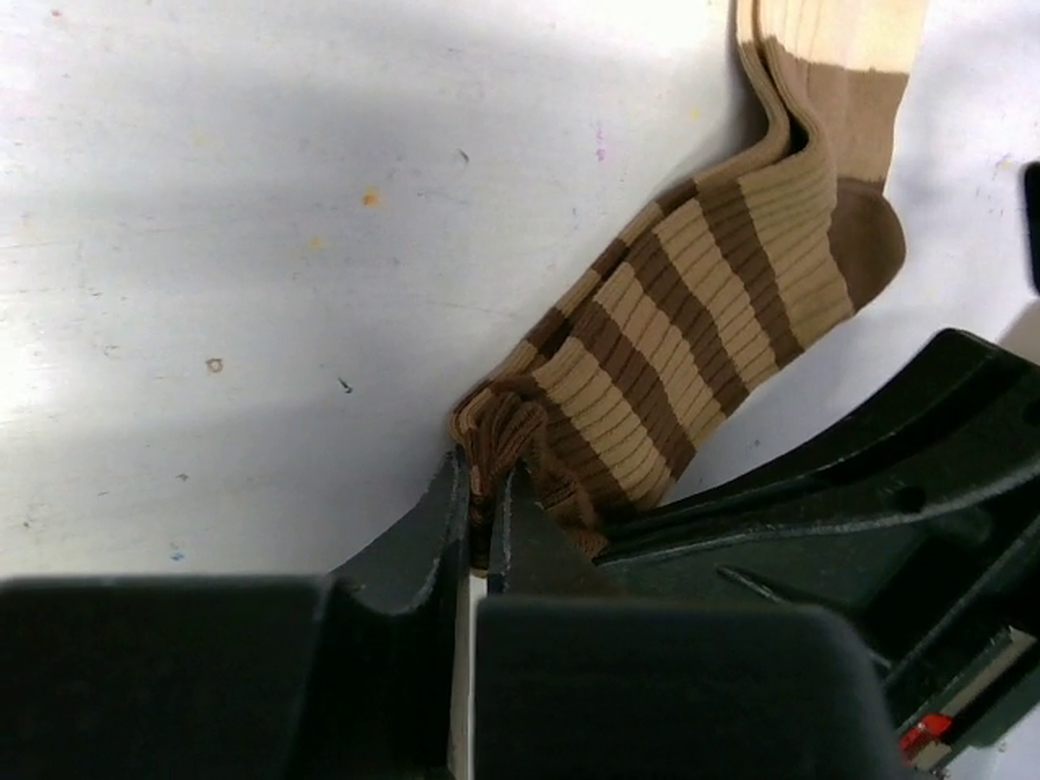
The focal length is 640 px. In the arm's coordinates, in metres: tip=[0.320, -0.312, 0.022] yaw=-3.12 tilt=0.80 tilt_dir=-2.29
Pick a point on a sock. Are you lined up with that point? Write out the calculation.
Sock: at (764, 251)
Going straight down, the gripper lands at: (470, 455)
Offset right in the image ≈ 0.088 m
Offset up in the image ≈ 0.046 m
Image right, in the arm's axes = (cos(yaw), sin(yaw)) = (cos(-3.12), sin(-3.12)) = (-1.000, -0.022)
Image up, in the arm's axes = (-sin(yaw), cos(yaw)) = (0.022, -1.000)
Move = offset right × image right + offset up × image up = 0.088 × (-1.000, -0.022) + 0.046 × (0.022, -1.000) = (-0.087, -0.048) m
Target = tip + move = (0.320, -0.312) + (-0.087, -0.048) = (0.233, -0.360) m
Distance to move = √((-0.087)² + (-0.048)²) = 0.099 m
Lined up (within 0.02 m)? 0.099 ≥ 0.02, so no
